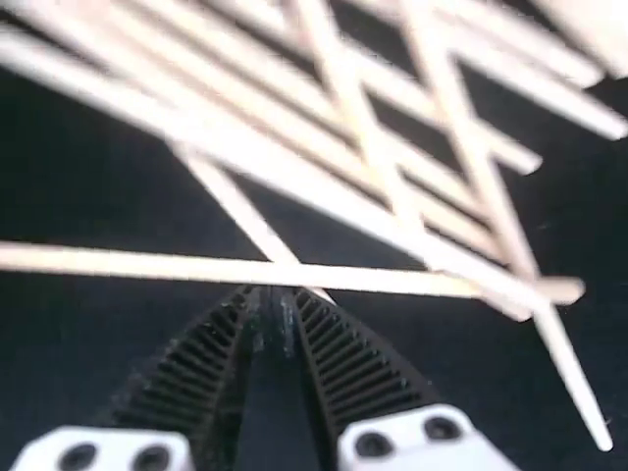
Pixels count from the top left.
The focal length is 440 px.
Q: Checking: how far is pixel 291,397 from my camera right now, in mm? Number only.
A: 137
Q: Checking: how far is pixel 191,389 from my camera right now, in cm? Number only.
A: 9.0
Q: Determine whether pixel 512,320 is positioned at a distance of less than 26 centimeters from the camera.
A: Yes.
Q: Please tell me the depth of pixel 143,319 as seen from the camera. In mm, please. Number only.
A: 125
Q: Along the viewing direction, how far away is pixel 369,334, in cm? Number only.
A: 10.5
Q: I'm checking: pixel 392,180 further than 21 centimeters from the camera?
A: No.
